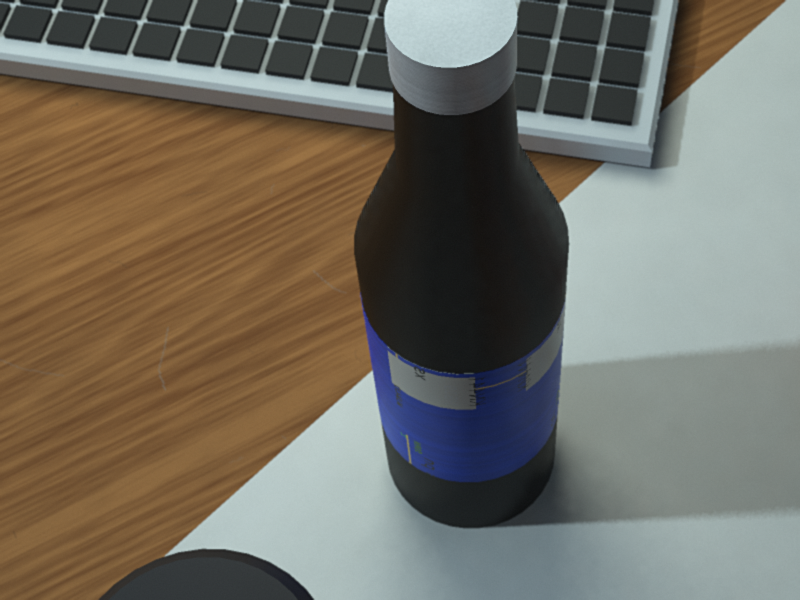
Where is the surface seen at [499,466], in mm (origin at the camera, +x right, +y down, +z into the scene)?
(32, 53, 480)

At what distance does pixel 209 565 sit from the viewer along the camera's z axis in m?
0.403

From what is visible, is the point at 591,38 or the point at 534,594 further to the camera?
the point at 591,38

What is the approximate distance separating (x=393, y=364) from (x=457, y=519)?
10.1 cm

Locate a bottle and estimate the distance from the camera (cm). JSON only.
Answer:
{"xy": [462, 272], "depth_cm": 39.0}

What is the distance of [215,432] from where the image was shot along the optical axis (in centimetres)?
54.7

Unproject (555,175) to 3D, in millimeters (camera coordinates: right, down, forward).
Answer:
(62, -49, 596)

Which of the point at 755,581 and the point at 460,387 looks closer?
the point at 460,387

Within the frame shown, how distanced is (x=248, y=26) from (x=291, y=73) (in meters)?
0.032

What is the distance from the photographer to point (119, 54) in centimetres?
62.2

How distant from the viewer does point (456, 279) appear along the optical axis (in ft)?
1.283

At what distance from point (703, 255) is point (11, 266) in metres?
0.268

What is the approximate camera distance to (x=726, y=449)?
20.90 inches

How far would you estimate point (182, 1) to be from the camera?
2.071 feet

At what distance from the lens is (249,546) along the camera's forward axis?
523 mm

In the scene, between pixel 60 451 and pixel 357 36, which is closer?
pixel 60 451

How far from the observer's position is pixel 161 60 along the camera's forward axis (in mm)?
619

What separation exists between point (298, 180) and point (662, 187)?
14.4 centimetres
